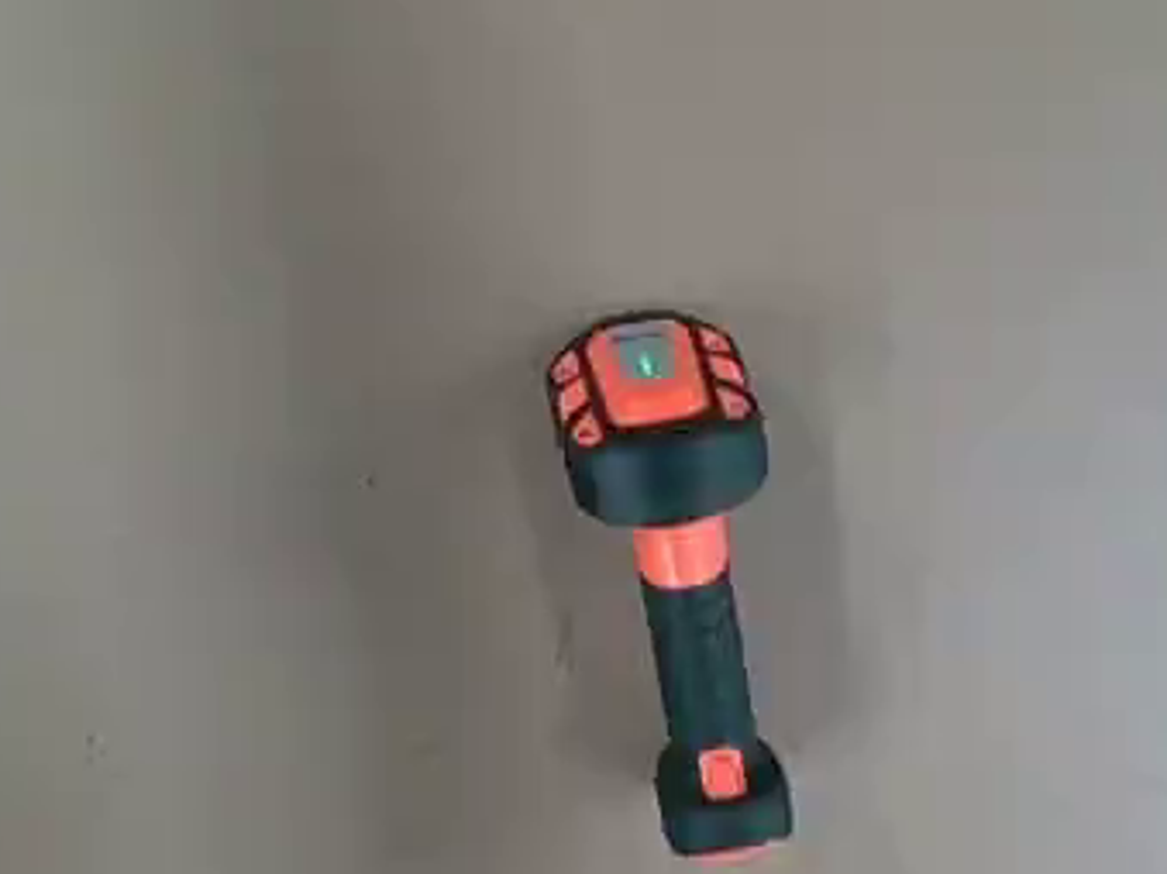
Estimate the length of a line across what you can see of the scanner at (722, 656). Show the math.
Real span ~ 19.8 cm
Edges: (629, 315), (774, 842)
Span in the image = sqrt((774 - 629)**2 + (842 - 315)**2) = 547 px
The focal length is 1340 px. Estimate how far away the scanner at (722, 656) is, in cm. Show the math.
Depth = focal length * real span / span in the image = 1340 * 19.8 / 547 = 48.5 cm
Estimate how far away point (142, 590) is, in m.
0.525
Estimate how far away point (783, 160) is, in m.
0.505
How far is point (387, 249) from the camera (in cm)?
50.6
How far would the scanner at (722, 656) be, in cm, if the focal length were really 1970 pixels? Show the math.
Depth = focal length * real span / span in the image = 1970 * 19.8 / 547 = 71.3 cm
